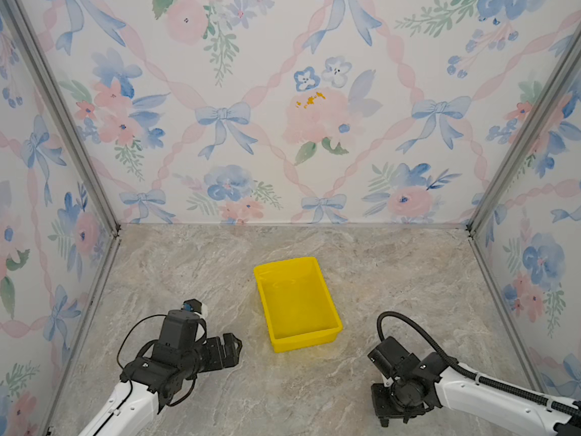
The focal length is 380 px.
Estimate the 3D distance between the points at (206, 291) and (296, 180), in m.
0.42
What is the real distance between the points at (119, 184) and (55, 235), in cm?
26.3
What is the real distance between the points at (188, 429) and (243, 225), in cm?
65.1
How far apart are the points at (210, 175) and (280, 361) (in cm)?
57.5
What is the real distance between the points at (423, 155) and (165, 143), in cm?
71.8
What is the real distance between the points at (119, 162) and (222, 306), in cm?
50.6
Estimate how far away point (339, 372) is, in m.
0.92
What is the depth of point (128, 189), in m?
1.16
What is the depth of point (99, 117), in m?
0.97
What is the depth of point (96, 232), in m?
1.18
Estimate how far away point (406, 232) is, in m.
1.22
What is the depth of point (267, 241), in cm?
118.4
